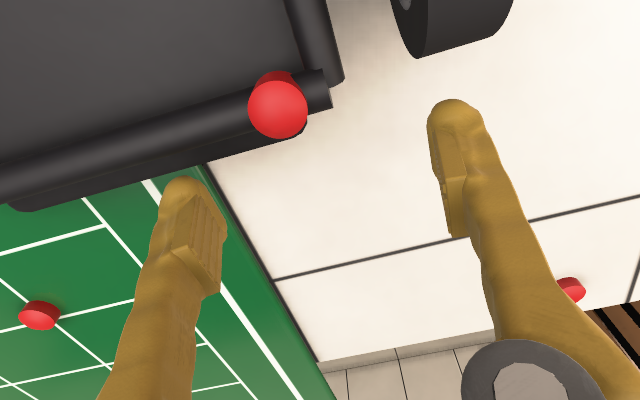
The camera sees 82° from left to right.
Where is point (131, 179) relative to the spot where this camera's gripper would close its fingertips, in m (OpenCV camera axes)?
(-0.078, 0.001, 0.018)

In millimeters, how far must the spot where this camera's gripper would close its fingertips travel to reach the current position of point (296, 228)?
97

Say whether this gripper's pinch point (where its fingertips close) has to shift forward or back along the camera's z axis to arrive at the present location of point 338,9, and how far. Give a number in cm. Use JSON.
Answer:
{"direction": "forward", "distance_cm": 2.0}

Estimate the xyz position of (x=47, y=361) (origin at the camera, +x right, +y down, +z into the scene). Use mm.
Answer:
(-216, 128, 291)

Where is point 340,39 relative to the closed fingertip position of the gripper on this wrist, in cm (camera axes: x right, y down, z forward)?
(1.0, -6.2, 2.7)

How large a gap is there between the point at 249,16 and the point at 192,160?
0.200ft

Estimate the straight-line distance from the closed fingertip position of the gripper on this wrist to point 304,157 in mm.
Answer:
64

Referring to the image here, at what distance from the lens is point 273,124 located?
4.31 inches

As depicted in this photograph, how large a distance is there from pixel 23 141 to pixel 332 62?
120 mm

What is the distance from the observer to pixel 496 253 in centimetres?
7.4

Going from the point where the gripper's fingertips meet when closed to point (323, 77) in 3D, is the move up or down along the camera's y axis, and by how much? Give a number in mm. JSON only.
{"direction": "up", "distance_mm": 27}

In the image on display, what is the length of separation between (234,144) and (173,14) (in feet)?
0.159

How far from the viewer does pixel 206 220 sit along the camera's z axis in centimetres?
12.6

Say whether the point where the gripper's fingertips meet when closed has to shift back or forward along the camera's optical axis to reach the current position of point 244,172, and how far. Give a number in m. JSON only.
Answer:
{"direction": "forward", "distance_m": 0.066}

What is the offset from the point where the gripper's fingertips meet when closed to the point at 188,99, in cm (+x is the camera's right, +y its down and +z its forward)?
(-4.6, -2.6, -0.5)

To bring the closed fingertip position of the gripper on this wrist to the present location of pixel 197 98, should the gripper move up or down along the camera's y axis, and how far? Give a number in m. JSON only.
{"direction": "up", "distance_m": 0.027}

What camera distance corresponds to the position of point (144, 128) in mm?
118

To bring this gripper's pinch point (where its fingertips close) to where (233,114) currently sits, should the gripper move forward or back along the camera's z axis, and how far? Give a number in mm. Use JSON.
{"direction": "back", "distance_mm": 22}

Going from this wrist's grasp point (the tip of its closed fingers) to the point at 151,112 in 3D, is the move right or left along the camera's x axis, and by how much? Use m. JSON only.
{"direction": "left", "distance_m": 0.060}

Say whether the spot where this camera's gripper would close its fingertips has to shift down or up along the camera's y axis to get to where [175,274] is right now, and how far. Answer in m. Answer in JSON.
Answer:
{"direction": "down", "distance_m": 0.030}
